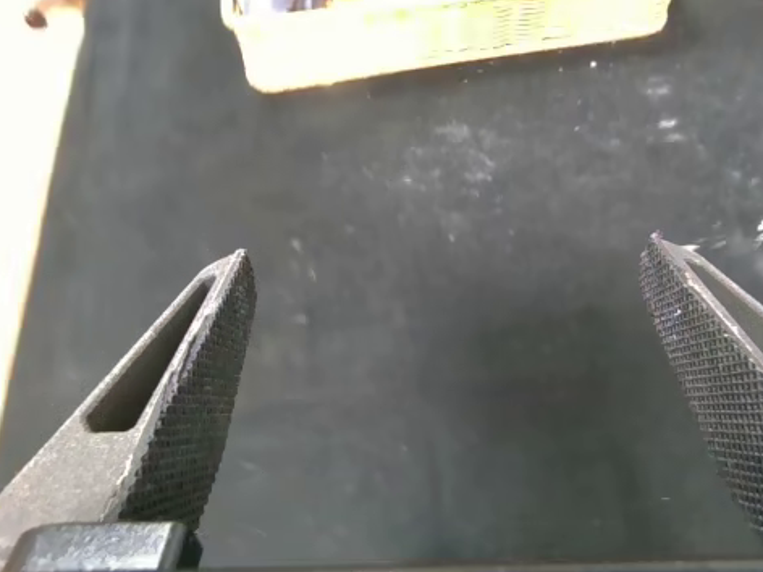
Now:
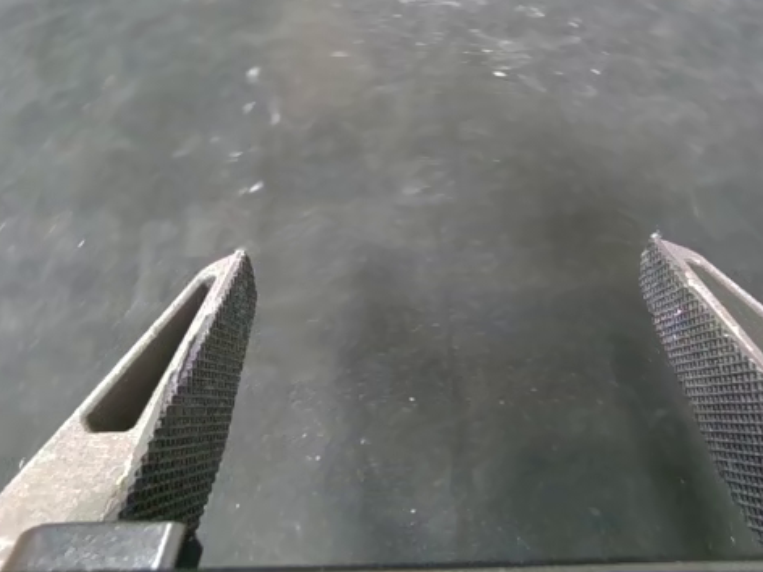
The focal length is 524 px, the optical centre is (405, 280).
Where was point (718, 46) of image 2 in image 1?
[584, 220]
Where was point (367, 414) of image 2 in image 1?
[374, 459]
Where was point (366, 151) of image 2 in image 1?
[367, 293]
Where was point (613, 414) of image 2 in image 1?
[516, 454]
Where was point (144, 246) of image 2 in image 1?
hidden
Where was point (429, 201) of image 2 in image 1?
[407, 326]
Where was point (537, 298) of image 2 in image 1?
[472, 386]
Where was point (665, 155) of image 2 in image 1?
[549, 294]
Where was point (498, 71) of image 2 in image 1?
[448, 239]
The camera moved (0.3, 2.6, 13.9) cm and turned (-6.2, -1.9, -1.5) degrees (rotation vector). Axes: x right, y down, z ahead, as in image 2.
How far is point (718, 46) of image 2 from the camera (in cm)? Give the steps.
In image 1: (584, 220)
Lens distortion: small
Corrected for the turn = (584, 220) rotated by (6.2, 1.9, 1.5) degrees = (609, 166)
Disparity in y = 166 - 46 = 120 px
Pixels from centre = 166 - 280 = -114 px
Depth = (focal length * move down - pixels from centre * move ahead) / disparity = (524 * 2.6 - (-114) * 13.9) / 120 = (1362.4 - (-1584.6)) / 120 = 2947 / 120 = 24.6 cm
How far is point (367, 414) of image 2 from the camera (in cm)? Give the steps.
In image 1: (374, 459)
Lens distortion: small
Corrected for the turn = (374, 459) rotated by (6.2, 1.9, 1.5) degrees = (388, 397)
Disparity in x = 388 - 367 = 21 px
Pixels from centre = 388 - 405 = -17 px
Depth = (focal length * move right - pixels from centre * move ahead) / disparity = (524 * 0.3 - (-17) * 13.9) / 21 = (157.2 - (-236.3)) / 21 = 393.5 / 21 = 18.7 cm
